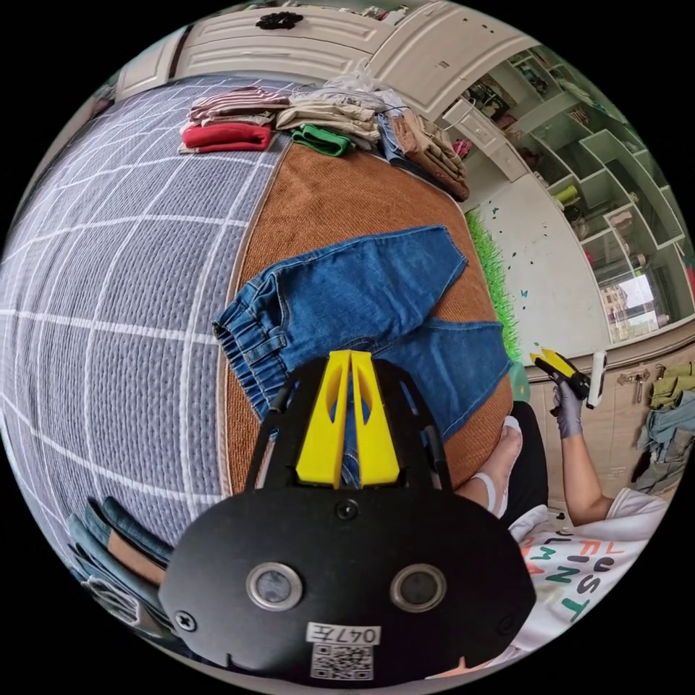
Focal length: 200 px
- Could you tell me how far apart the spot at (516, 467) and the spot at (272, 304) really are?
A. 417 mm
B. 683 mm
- B
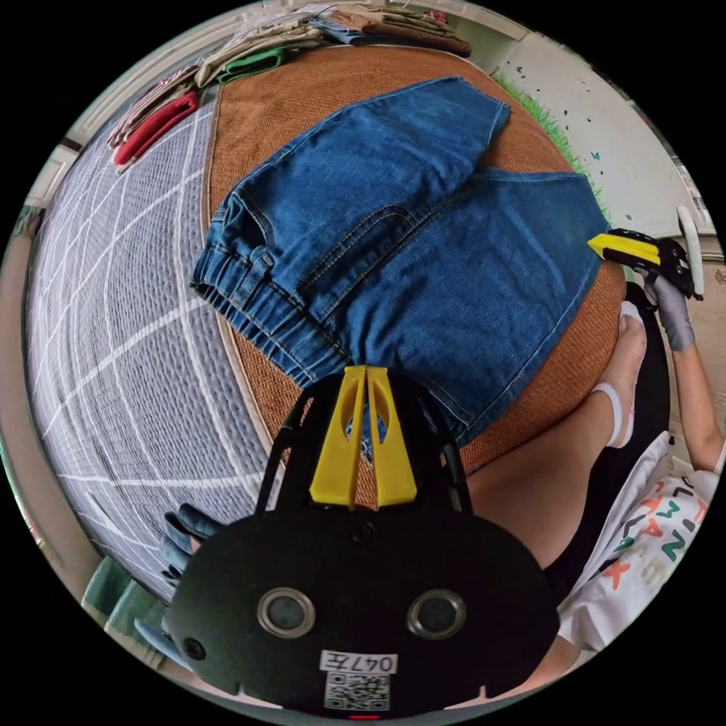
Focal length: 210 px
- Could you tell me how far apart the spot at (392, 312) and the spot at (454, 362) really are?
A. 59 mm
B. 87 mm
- B
